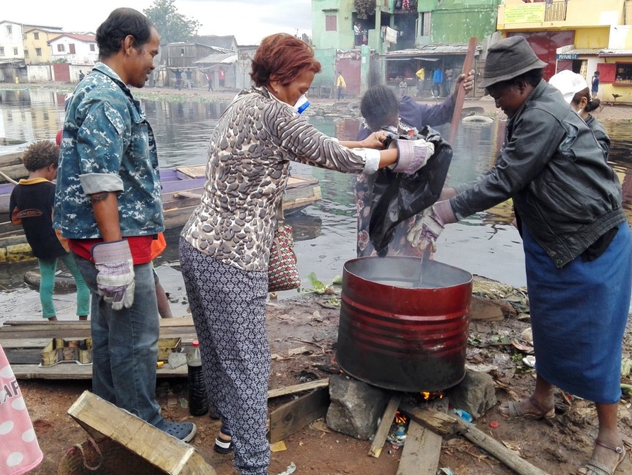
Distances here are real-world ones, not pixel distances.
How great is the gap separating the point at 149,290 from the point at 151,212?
1.35 ft

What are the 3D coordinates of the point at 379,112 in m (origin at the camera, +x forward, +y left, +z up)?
(4.49, -0.54, 1.07)

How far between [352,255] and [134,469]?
5951 millimetres

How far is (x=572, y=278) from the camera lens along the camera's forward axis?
2797mm

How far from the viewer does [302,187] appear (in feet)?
33.5

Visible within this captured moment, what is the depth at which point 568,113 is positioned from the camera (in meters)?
2.75

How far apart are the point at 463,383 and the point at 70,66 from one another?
71330 mm

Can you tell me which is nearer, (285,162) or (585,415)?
(285,162)

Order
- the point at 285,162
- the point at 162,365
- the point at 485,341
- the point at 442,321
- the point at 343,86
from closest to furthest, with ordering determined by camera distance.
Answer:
the point at 285,162, the point at 442,321, the point at 162,365, the point at 485,341, the point at 343,86

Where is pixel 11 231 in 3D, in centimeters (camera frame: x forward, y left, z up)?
(853, 492, 10)

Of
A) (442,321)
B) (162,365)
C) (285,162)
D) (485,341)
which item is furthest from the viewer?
(485,341)

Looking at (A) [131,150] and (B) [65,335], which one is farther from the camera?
(B) [65,335]

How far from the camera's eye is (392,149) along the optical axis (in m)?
2.53

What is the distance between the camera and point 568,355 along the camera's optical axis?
2.92m

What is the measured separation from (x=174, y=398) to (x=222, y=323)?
4.62ft

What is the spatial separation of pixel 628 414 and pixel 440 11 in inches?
1575

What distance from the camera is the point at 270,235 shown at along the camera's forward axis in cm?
255

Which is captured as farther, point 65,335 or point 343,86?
point 343,86

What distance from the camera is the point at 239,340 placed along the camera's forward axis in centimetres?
252

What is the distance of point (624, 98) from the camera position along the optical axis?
31699 mm

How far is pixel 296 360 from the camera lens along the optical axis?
416 centimetres

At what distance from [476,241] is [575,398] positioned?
515cm

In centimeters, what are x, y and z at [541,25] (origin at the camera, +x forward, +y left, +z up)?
(3404, -1479, 1393)
